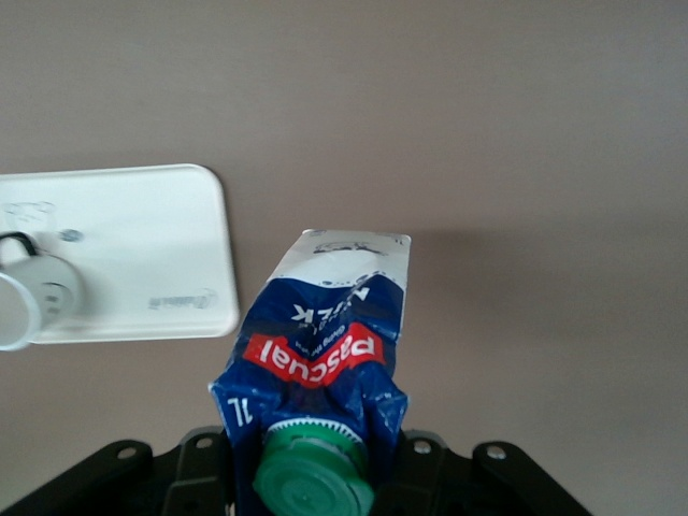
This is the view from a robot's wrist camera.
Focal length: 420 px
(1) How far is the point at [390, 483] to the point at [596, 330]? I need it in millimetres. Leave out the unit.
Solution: 535
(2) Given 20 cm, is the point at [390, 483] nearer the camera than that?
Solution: Yes.
